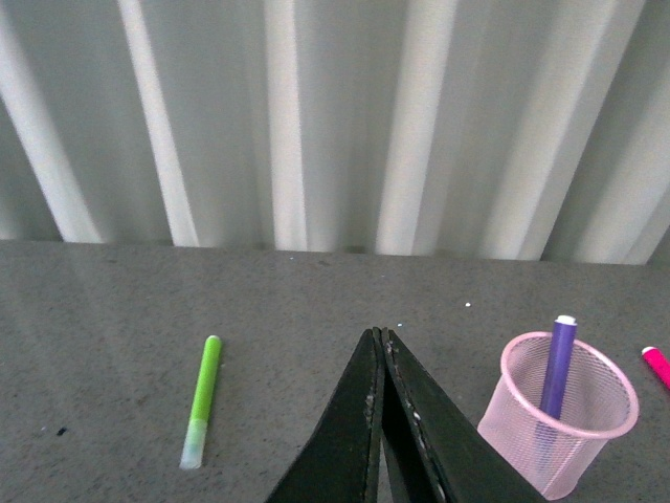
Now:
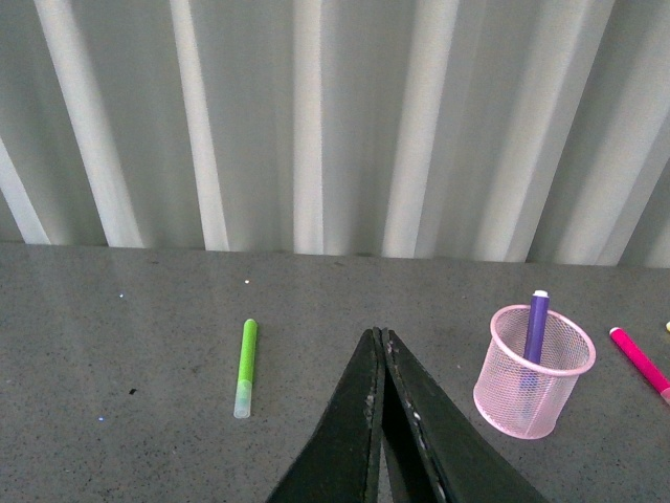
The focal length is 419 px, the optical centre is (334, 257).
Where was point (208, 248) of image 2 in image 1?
[176, 243]
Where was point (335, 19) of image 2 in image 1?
out of view
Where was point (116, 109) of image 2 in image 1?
[54, 81]
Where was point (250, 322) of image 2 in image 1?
[213, 339]
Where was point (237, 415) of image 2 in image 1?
[184, 466]
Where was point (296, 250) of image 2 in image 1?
[277, 246]
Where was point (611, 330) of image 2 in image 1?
[644, 350]
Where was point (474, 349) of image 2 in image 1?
[479, 373]
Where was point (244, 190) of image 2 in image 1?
[213, 177]
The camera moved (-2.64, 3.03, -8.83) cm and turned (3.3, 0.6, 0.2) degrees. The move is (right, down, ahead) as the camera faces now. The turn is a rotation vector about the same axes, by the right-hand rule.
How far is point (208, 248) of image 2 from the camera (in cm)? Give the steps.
Match in image 1: (176, 243)
Lens distortion: small
With the camera's turn undone = (176, 243) rotated by (-3.3, -0.6, -0.2) degrees = (171, 268)
Parallax in x = 171 - 208 = -37 px
Pixels from centre = 171 - 334 = -163 px
Depth = (focal length * move right - pixels from centre * move ahead) / parallax = (419 * (-2.64) - (-163) * (-8.83)) / (-37) = (-1106.16 - 1439.29) / (-37) = -2545.45 / (-37) = 68.8 cm
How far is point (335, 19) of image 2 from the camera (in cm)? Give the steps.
Match in image 1: out of view, so can't triangulate
Depth by eye ≈ 49.2 cm
